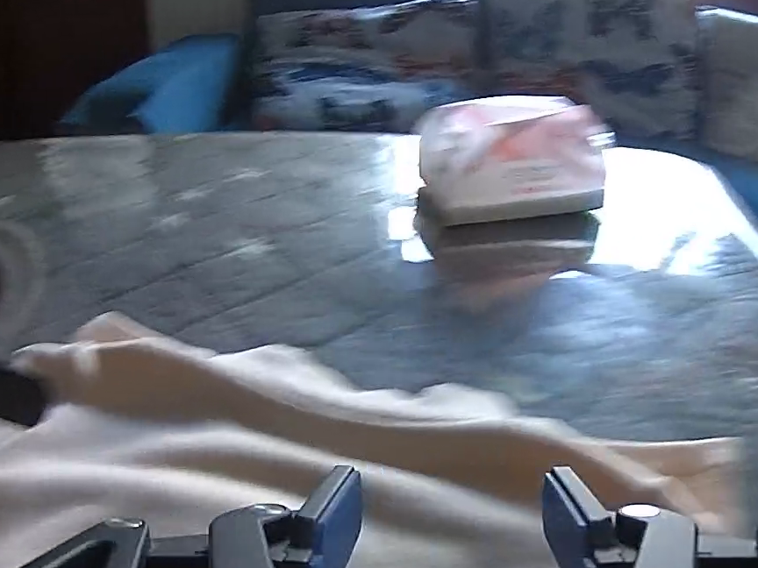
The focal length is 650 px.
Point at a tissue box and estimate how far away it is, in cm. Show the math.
Pixel: (496, 158)
Edge pixels: (420, 165), (604, 148)
Span in pixels = sqrt((604 - 420)^2 + (165 - 148)^2) = 185 px
Actual span ≈ 12.3 cm
Distance = focal length * actual span / span in pixels = 650 * 12.3 / 185 = 43.2 cm
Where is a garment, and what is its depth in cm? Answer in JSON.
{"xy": [175, 435], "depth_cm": 20.8}
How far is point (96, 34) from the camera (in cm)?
193.6
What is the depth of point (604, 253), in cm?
38.4
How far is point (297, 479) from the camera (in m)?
0.197
